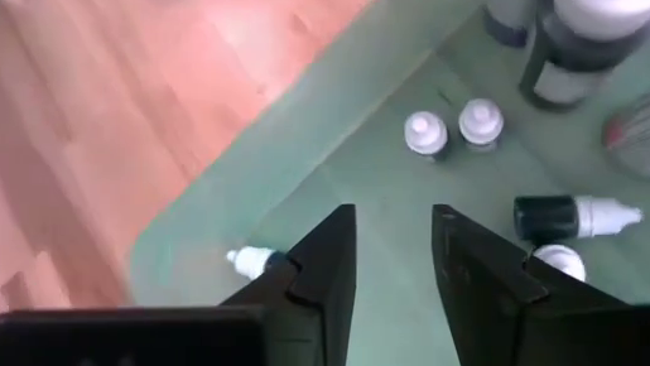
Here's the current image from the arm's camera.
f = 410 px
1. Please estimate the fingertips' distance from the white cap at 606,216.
108 millimetres
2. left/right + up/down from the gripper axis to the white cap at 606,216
91 millimetres to the right, 29 millimetres down
